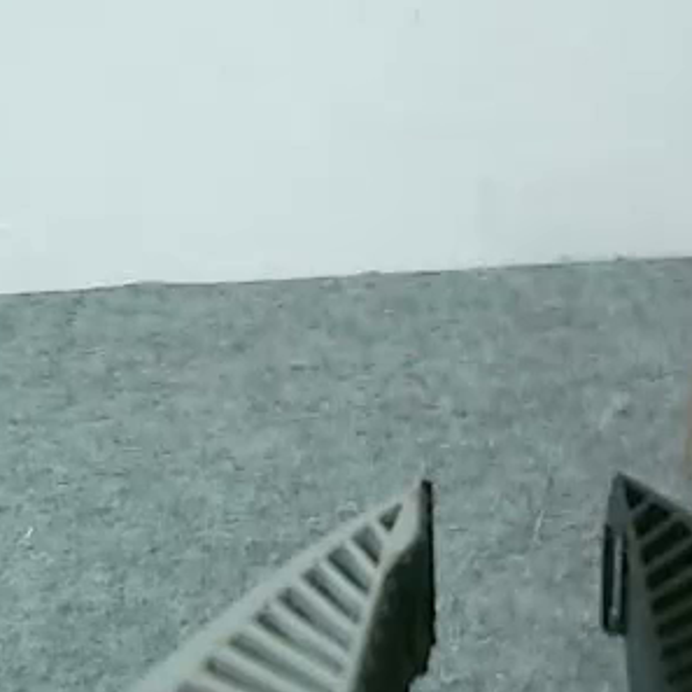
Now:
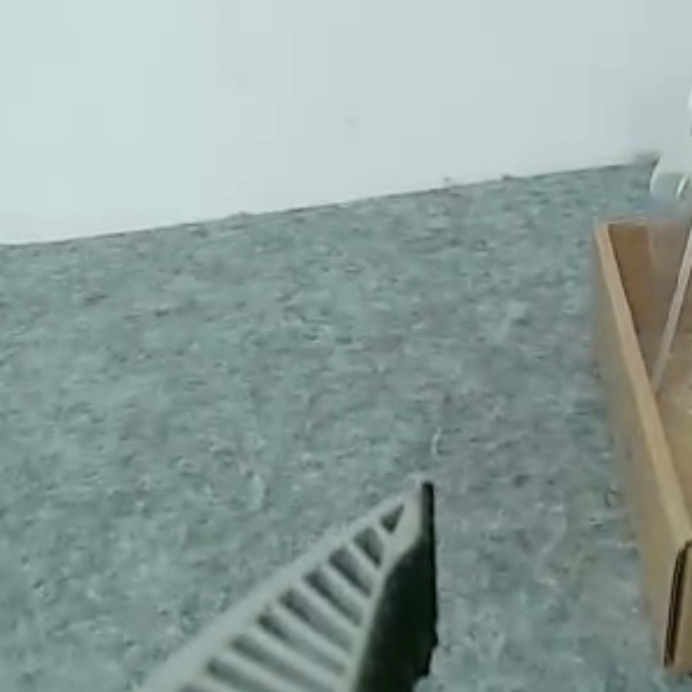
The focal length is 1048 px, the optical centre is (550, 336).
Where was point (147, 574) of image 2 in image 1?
hidden
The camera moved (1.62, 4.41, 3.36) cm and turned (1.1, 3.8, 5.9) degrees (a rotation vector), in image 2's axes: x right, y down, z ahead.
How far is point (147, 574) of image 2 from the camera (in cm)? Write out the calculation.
In image 1: hidden, so can't triangulate
Depth ≈ 32.4 cm
